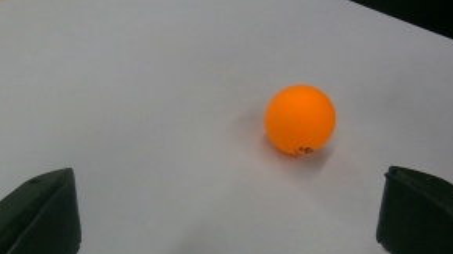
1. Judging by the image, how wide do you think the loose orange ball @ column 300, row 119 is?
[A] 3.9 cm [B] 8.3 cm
[A]
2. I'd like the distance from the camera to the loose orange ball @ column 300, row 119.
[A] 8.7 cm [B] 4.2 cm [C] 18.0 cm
[C]
